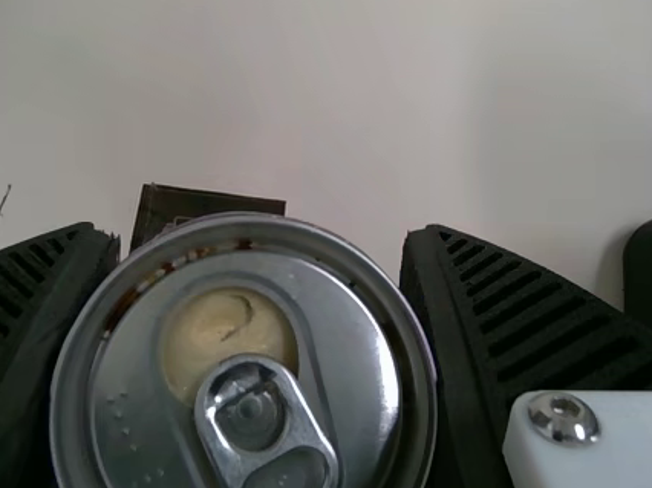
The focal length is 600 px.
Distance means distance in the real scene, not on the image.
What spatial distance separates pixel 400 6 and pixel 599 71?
0.091 m

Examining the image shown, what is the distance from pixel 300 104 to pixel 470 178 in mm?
77

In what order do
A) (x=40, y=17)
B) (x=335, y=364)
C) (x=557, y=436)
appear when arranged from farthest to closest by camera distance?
(x=40, y=17)
(x=335, y=364)
(x=557, y=436)

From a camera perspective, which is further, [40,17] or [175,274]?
[40,17]

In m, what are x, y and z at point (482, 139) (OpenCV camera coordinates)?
(0.066, -0.044, 0.252)

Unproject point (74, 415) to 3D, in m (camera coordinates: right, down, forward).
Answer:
(-0.037, 0.025, 0.088)

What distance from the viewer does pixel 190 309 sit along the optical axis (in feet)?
0.313

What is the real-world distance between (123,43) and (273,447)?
21.0 cm

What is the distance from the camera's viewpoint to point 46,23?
0.243 meters

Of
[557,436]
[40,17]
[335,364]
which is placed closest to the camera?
[557,436]

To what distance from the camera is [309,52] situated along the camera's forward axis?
0.820ft

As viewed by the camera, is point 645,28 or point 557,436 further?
point 645,28

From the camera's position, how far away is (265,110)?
0.247 metres

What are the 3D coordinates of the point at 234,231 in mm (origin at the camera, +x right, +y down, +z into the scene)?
(-15, -2, 99)

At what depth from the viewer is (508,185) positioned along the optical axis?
25.2 cm

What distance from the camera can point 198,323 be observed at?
3.75 inches

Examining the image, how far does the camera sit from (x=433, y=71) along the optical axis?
25.3cm

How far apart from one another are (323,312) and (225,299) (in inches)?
0.63

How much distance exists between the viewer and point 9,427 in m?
0.077

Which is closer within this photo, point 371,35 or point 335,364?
point 335,364

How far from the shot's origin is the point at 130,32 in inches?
9.66
